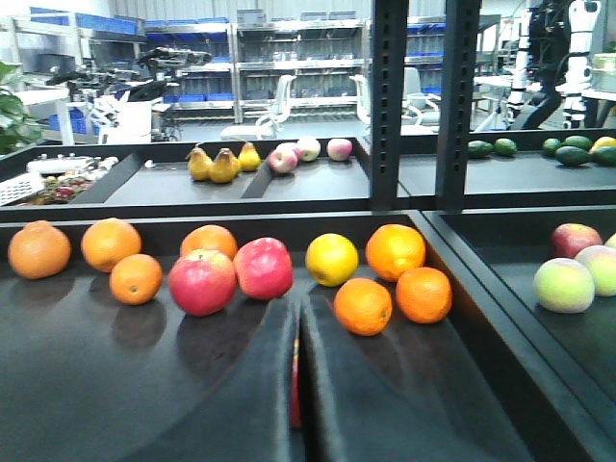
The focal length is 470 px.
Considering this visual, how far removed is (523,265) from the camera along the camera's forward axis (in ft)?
2.69

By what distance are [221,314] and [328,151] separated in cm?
99.8

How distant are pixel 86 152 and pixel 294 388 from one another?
1591mm

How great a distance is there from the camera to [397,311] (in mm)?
683

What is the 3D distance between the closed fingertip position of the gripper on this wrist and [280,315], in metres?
0.02

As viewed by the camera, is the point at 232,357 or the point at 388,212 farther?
the point at 388,212

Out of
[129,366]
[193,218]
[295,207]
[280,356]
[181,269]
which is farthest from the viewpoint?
[295,207]

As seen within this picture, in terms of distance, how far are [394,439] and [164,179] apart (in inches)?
56.95

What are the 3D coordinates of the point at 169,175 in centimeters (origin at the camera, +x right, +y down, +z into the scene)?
(-39.9, -11.1, 149.4)

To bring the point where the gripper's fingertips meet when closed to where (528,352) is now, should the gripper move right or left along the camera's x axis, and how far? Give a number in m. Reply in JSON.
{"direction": "right", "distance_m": 0.230}

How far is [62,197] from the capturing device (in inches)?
48.68

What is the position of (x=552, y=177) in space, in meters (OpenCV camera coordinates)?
(0.699, -0.092, 1.315)

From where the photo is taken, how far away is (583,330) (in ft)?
2.07

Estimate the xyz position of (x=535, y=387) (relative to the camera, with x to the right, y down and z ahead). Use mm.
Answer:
(215, 159, 434)

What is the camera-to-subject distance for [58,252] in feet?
2.70

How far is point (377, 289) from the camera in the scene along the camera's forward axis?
61.9 centimetres

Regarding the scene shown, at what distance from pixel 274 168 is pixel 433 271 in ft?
2.81

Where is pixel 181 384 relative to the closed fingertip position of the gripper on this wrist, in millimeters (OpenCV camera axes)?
(-132, 168, 427)

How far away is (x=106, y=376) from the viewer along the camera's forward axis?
1.851 feet

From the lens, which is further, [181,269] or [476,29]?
[476,29]

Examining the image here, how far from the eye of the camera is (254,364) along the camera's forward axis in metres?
0.09

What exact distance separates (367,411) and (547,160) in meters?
1.65

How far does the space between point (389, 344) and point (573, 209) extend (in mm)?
501

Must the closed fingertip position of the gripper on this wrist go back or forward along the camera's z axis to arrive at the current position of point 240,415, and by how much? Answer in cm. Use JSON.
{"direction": "back", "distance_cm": 5.2}

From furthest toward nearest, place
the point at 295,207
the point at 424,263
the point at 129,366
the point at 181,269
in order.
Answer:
the point at 295,207 > the point at 424,263 > the point at 181,269 > the point at 129,366

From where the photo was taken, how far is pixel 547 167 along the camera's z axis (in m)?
1.42

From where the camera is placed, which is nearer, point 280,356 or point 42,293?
point 280,356
